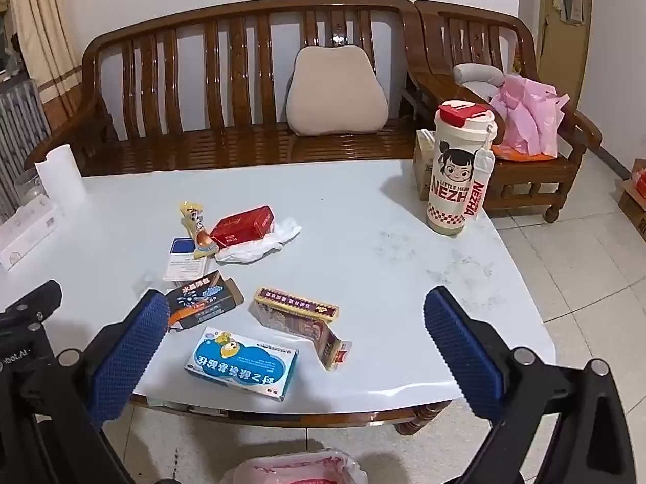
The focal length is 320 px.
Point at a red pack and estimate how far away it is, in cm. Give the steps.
Pixel: (251, 225)
Endpoints: (211, 237), (273, 219)
Apparent span = √((273 - 211)² + (237 - 219)²) = 65 px
True span ≈ 9.3 cm
Depth = focal length × true span / apparent span = 320 × 9.3 / 65 = 45.8 cm
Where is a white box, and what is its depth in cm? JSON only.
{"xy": [35, 220], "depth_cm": 47.8}
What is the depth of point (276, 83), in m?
1.385
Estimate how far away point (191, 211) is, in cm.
45.5
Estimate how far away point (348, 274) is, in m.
0.409
